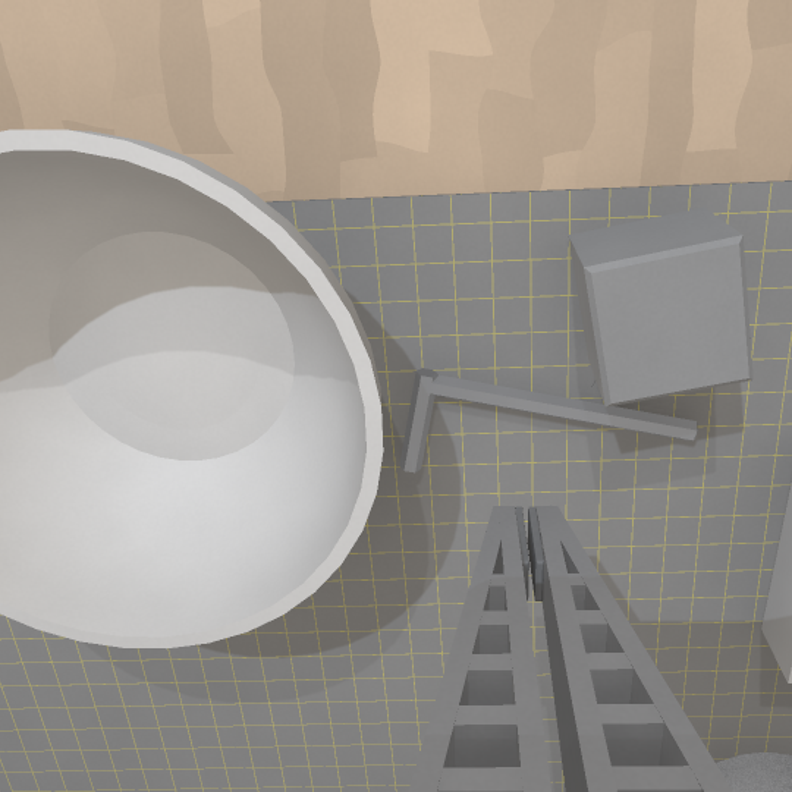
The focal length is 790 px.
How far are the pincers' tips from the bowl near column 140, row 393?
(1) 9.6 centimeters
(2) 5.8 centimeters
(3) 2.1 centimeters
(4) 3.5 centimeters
(1)
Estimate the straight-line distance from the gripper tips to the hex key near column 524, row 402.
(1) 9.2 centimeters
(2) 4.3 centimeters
(2)
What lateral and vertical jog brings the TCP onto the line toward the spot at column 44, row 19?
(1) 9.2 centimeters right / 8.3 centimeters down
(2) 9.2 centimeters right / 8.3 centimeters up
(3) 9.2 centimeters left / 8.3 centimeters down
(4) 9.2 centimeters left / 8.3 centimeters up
(4)
